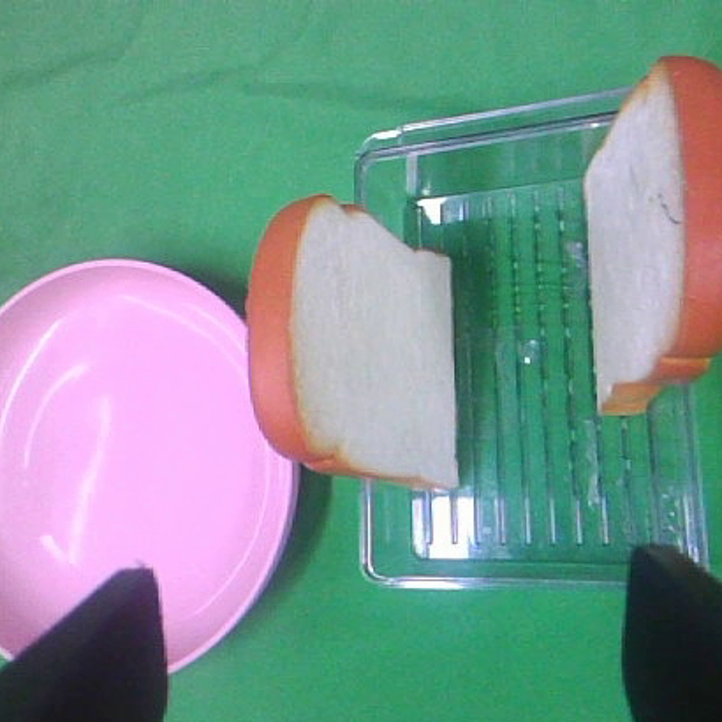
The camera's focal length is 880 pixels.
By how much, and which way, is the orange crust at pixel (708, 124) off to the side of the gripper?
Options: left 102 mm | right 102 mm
right 102 mm
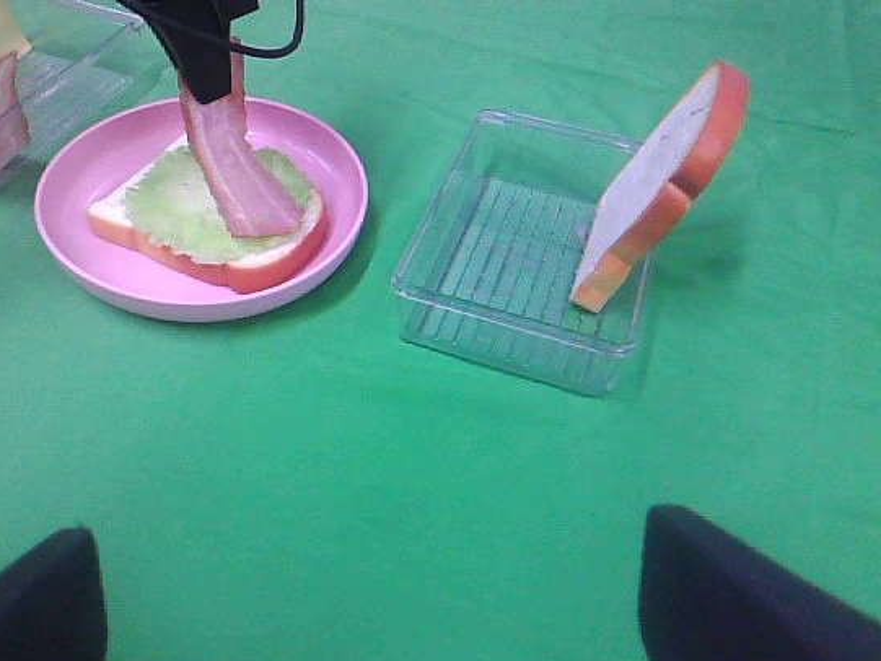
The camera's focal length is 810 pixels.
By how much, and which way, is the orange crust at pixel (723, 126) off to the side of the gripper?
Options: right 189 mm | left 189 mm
right 189 mm
